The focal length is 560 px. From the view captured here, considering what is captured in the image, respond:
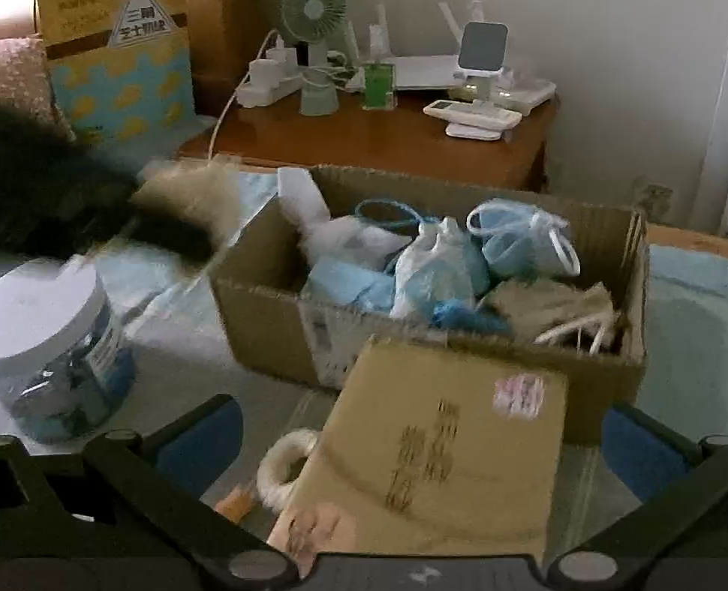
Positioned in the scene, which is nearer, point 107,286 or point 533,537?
point 533,537

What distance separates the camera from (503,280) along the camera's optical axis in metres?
0.314

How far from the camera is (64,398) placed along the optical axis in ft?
0.933

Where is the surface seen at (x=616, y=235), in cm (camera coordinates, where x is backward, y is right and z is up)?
(-32.0, 15.6, 3.7)

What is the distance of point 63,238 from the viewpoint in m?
0.132

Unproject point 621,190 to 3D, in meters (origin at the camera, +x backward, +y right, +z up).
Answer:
(-0.923, 0.463, 0.189)

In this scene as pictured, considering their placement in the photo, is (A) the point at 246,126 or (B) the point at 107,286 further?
(A) the point at 246,126

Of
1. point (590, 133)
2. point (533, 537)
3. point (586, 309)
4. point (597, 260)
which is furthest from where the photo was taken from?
point (590, 133)

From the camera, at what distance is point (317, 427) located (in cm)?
29.3

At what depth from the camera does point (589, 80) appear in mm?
830

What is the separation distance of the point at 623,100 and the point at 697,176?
0.637 feet

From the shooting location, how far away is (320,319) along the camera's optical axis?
274 mm

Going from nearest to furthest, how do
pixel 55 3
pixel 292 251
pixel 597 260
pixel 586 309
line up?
1. pixel 586 309
2. pixel 597 260
3. pixel 292 251
4. pixel 55 3

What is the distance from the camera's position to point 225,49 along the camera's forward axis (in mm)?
850

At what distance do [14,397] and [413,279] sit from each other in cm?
23.7

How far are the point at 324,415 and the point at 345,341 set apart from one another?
50 millimetres

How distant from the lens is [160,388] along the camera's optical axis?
325 millimetres

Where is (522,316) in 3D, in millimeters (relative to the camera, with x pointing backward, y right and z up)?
(-291, 85, -12)

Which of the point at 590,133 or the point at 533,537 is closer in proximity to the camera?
the point at 533,537

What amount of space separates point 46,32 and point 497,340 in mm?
837

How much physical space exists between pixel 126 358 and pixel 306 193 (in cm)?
15.5

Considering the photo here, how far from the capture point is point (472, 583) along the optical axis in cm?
5.4
